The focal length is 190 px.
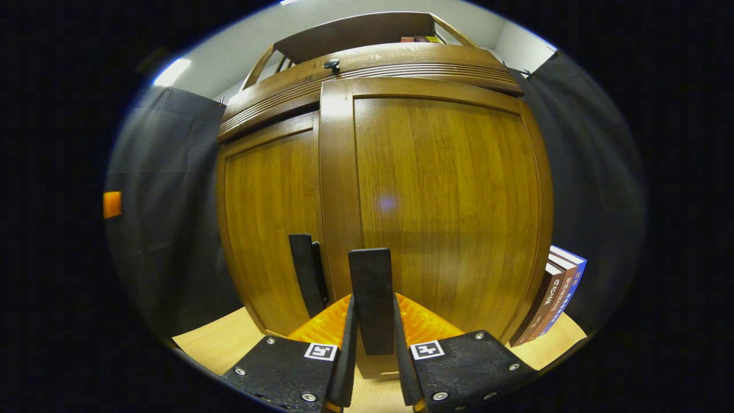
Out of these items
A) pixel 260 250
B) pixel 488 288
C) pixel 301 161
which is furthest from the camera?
pixel 260 250

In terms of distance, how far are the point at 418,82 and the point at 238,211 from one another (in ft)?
1.132

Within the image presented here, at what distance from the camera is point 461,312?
17.9 centimetres

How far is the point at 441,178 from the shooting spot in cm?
16.5

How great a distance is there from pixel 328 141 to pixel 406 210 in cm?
10.4

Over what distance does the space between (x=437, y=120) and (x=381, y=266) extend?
163 millimetres

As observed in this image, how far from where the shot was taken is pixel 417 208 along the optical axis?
0.167 metres

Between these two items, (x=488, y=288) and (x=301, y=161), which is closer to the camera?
(x=488, y=288)

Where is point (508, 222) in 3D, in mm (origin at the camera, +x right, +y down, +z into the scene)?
(160, 16, 165)

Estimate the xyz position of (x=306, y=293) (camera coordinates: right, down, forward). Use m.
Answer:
(-0.088, 0.133, 0.224)

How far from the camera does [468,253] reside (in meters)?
0.172

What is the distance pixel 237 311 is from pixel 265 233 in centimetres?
65.4

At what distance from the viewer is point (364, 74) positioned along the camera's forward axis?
0.194 metres

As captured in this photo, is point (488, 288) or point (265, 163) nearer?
point (488, 288)

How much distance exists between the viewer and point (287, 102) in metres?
0.220

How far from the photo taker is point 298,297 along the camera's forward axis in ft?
0.857

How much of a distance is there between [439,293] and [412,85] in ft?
0.853

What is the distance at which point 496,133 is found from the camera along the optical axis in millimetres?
153

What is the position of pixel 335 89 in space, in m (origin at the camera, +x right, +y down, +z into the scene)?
(-0.035, -0.143, 0.150)

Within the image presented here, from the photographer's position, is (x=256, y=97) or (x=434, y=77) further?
(x=256, y=97)

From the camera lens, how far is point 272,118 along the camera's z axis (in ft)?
0.757

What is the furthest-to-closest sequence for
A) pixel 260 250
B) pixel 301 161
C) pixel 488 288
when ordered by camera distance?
1. pixel 260 250
2. pixel 301 161
3. pixel 488 288

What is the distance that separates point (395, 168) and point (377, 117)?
0.060 metres
